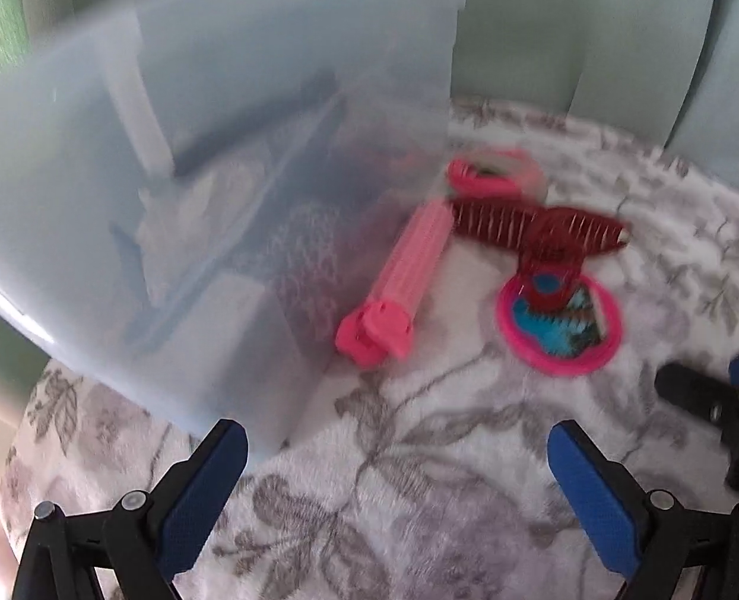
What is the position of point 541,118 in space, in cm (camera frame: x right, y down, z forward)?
(16.7, -18.5, 30.2)

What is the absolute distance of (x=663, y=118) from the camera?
0.23 meters

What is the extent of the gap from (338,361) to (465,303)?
0.242 ft

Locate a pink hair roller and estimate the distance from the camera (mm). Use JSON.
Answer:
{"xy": [398, 280], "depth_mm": 174}

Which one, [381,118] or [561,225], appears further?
[561,225]

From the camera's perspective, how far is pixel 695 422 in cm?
12.4

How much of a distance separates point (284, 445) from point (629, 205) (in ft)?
0.96

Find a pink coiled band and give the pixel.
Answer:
(487,173)

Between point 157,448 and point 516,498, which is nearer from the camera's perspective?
point 516,498

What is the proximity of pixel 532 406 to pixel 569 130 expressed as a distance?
28.7 cm

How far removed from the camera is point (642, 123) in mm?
249

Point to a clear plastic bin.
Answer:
(190, 149)

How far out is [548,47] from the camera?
0.813 ft

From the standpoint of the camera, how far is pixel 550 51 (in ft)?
0.82

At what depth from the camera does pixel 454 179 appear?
232 mm

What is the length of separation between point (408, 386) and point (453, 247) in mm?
95

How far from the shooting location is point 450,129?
0.32m

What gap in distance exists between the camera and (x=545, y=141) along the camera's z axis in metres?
0.29

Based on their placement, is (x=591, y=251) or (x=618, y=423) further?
(x=591, y=251)

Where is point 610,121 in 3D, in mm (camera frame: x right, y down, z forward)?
(231, -181, 269)

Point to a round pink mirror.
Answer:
(561, 327)
